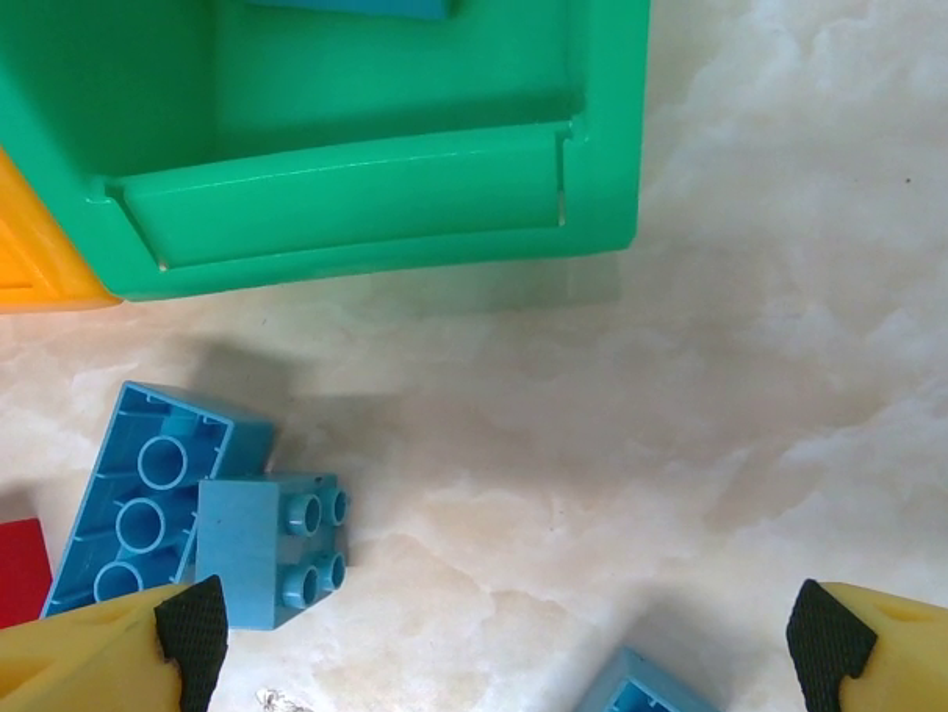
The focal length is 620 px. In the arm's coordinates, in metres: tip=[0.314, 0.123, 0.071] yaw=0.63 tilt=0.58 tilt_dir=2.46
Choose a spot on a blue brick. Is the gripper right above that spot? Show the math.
Blue brick: at (634, 708)
Going straight down, the gripper lands at: (543, 548)
Error right in the picture: about 0.022 m
Error up in the picture: about -0.036 m
Picture right, in the arm's axes = (cos(yaw), sin(yaw)) = (cos(0.63), sin(0.63)) = (0.808, 0.589)
Picture up, in the arm's axes = (-sin(yaw), cos(yaw)) = (-0.589, 0.808)
Move = error right * picture right + error up * picture up = 0.022 * (0.808, 0.589) + (-0.036) * (-0.589, 0.808) = (0.039, -0.016) m
Goal = tip + move = (0.314, 0.123) + (0.039, -0.016) = (0.353, 0.107) m
Distance to move = sqrt(0.039^2 + (-0.016)^2) = 0.042 m
Lined up (within 0.02 m)? 0.042 >= 0.02, so no
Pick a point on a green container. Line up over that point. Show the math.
Green container: at (213, 144)
Going straight down, the gripper lands at: (543, 548)
Error right in the picture: about -0.091 m
Error up in the picture: about 0.110 m
Picture right, in the arm's axes = (cos(yaw), sin(yaw)) = (cos(0.63), sin(0.63)) = (0.808, 0.589)
Picture up, in the arm's axes = (-sin(yaw), cos(yaw)) = (-0.589, 0.808)
Move = error right * picture right + error up * picture up = -0.091 * (0.808, 0.589) + 0.110 * (-0.589, 0.808) = (-0.138, 0.035) m
Goal = tip + move = (0.314, 0.123) + (-0.138, 0.035) = (0.176, 0.158) m
Distance to move = sqrt((-0.138)^2 + 0.035^2) = 0.142 m
Already lined up (within 0.02 m)? 0.142 >= 0.02, so no
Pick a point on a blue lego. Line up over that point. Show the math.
Blue lego: at (269, 539)
Going straight down, the gripper lands at: (543, 548)
Error right in the picture: about -0.055 m
Error up in the picture: about 0.006 m
Picture right, in the arm's axes = (cos(yaw), sin(yaw)) = (cos(0.63), sin(0.63)) = (0.808, 0.589)
Picture up, in the arm's axes = (-sin(yaw), cos(yaw)) = (-0.589, 0.808)
Move = error right * picture right + error up * picture up = -0.055 * (0.808, 0.589) + 0.006 * (-0.589, 0.808) = (-0.048, -0.028) m
Goal = tip + move = (0.314, 0.123) + (-0.048, -0.028) = (0.266, 0.095) m
Distance to move = sqrt((-0.048)^2 + (-0.028)^2) = 0.056 m
Already lined up (within 0.02 m)? 0.056 >= 0.02, so no
